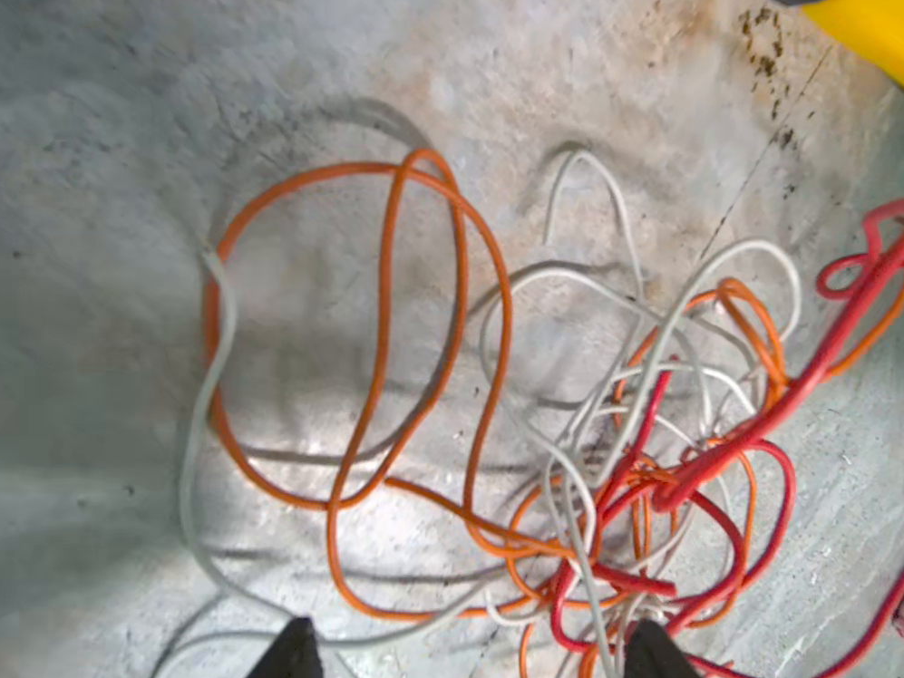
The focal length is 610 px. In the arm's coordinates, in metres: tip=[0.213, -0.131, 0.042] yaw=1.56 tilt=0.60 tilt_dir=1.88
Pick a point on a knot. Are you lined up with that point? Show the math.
Knot: pixel (631, 520)
Where the gripper would land, going straight down: (362, 517)
Gap right in the picture ~ 0.082 m
Gap up in the picture ~ -0.032 m
Picture right, in the arm's axes = (cos(yaw), sin(yaw)) = (cos(1.56), sin(1.56)) = (0.011, 1.000)
Picture up, in the arm's axes = (-sin(yaw), cos(yaw)) = (-1.000, 0.011)
Move = gap right * picture right + gap up * picture up = 0.082 * (0.011, 1.000) + (-0.032) * (-1.000, 0.011) = (0.033, 0.082) m
Target = tip + move = (0.213, -0.131) + (0.033, 0.082) = (0.246, -0.049) m
Length of the move = sqrt(0.033**2 + 0.082**2) = 0.088 m
Lined up (within 0.02 m)? 0.088 >= 0.02, so no
